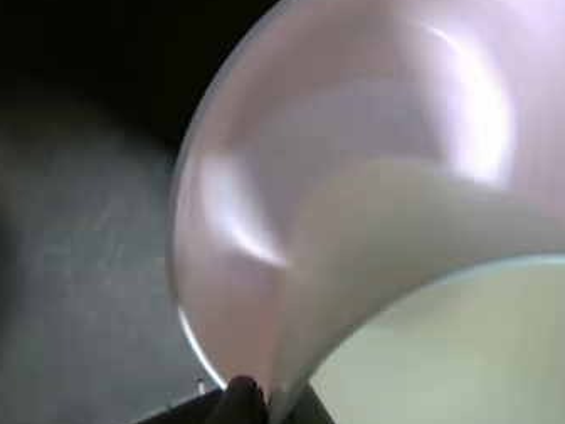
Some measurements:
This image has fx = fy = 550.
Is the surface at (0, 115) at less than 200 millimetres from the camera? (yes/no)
Yes
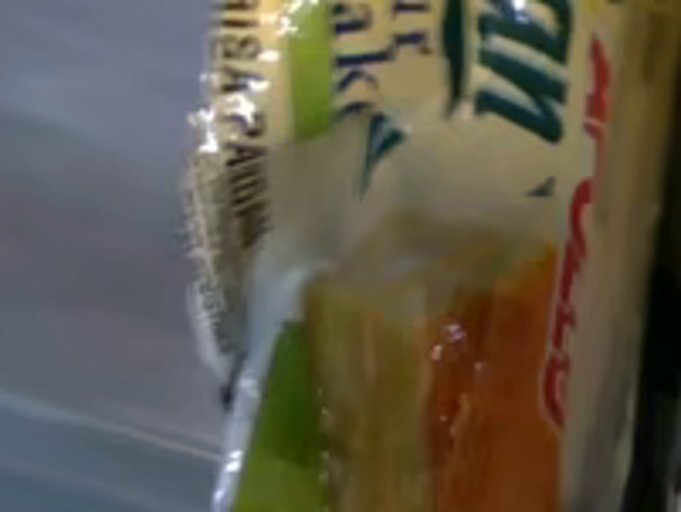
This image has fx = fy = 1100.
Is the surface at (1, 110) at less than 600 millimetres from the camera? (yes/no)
Yes
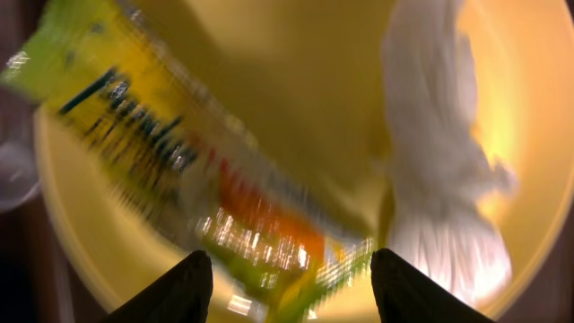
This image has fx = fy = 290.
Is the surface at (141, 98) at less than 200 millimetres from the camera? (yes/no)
Yes
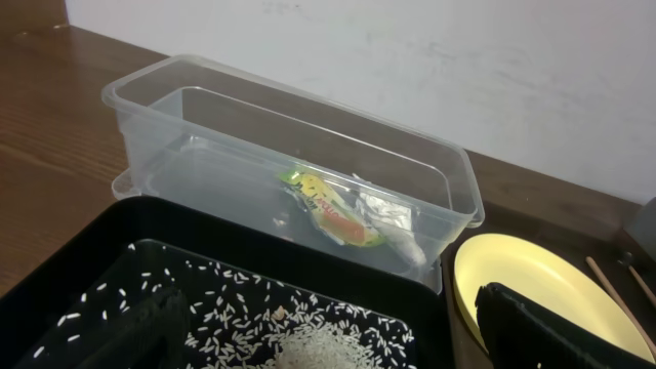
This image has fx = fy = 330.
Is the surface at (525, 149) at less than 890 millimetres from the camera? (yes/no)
Yes
